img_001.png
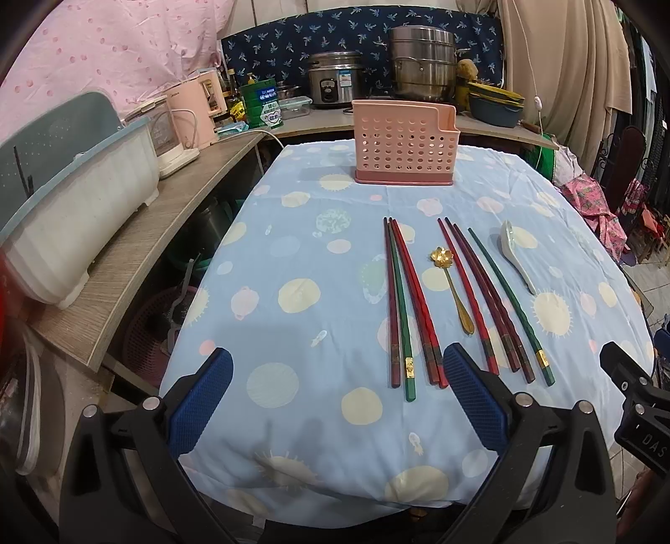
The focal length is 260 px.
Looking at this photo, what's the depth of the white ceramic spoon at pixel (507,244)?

About 283 millimeters

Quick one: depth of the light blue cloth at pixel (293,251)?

About 329 millimeters

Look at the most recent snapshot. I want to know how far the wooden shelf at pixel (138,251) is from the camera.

About 300 millimeters

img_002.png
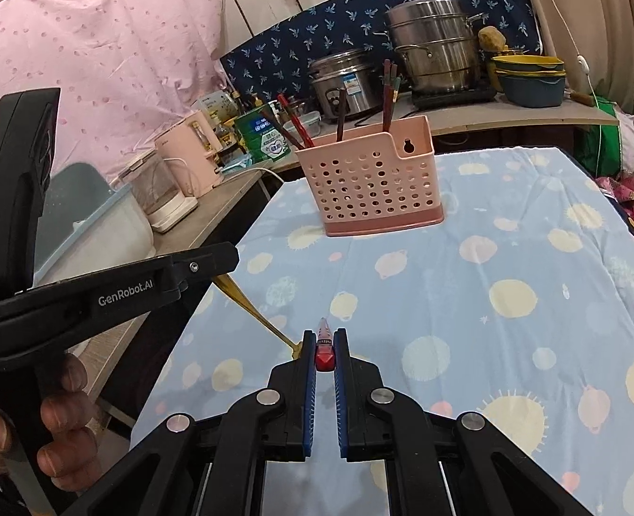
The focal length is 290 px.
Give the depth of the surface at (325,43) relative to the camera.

About 1014 millimeters

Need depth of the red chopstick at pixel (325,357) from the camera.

About 111 millimeters

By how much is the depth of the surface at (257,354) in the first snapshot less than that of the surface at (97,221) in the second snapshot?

220 millimeters

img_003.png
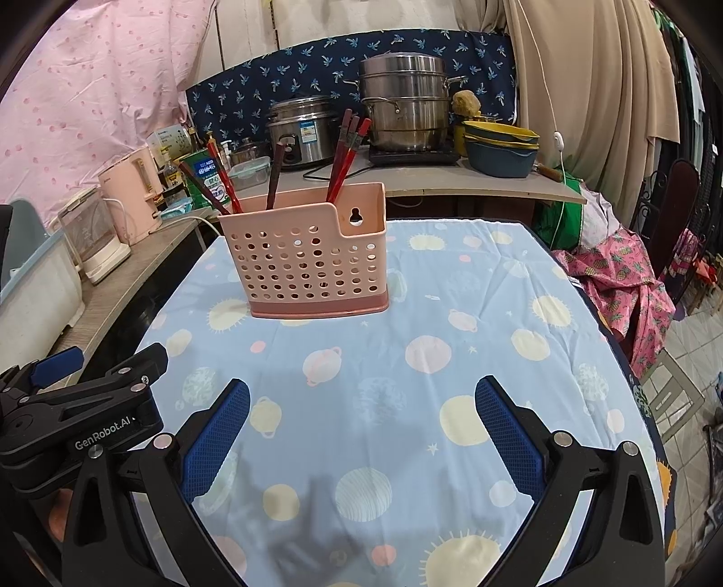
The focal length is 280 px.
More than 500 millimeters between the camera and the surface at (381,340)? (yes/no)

No

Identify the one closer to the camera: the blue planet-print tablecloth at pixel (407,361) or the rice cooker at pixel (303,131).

The blue planet-print tablecloth

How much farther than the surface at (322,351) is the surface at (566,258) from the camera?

About 420 millimeters

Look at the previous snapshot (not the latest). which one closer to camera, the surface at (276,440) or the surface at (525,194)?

The surface at (276,440)

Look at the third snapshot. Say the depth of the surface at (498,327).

About 302 millimeters

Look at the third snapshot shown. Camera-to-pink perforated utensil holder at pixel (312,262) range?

About 300 millimeters

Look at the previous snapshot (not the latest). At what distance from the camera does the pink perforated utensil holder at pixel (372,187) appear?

About 385 millimeters

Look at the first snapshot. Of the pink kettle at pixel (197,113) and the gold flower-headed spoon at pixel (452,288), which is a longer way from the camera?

The pink kettle

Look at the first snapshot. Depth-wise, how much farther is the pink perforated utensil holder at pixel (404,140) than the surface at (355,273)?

About 79 millimeters

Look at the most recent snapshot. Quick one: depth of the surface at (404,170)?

About 744 millimeters

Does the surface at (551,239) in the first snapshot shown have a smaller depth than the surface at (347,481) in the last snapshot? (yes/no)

No

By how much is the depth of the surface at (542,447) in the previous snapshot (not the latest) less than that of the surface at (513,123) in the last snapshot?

672 millimeters

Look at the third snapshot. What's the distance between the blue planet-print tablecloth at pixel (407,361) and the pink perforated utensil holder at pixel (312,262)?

About 146 millimeters

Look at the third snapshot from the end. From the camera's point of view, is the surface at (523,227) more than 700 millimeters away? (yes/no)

No

